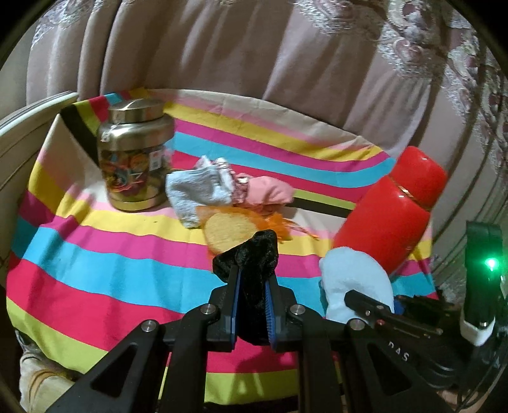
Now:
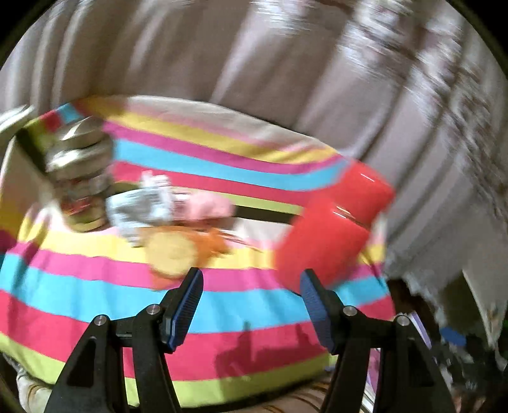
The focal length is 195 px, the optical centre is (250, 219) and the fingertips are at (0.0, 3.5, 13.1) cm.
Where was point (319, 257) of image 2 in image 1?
[380, 243]
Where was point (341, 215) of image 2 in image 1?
[403, 195]
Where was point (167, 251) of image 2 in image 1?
[228, 232]
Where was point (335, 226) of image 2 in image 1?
[397, 207]
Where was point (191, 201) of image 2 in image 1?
[252, 185]
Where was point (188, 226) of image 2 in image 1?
[249, 210]
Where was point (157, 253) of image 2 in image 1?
[217, 234]
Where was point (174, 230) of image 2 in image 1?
[235, 212]
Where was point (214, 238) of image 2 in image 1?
[276, 222]
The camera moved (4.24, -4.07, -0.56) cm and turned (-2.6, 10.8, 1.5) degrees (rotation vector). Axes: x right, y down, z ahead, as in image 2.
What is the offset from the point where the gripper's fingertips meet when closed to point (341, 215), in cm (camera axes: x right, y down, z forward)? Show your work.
Match in image 1: (403, 195)
Lens distortion: too large to triangulate
Estimated depth: about 23.5 cm
Right of the camera: about 11.9 cm
Down from the camera: about -0.5 cm
From the fingertips = (right, down, depth) - fingertips = (11.9, -0.5, 23.5) - (0.0, 3.5, 13.1) = (11.9, -4.0, 10.4) cm
Between the fingers? no
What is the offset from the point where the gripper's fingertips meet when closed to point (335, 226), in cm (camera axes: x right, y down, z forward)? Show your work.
Match in image 1: (397, 207)
Lens distortion: too large to triangulate
Estimated depth: about 23.8 cm
Right of the camera: about 11.2 cm
Down from the camera: about 0.9 cm
From the fingertips = (right, down, depth) - fingertips = (11.2, 0.9, 23.8) - (0.0, 3.5, 13.1) = (11.2, -2.6, 10.7) cm
Between the fingers? no
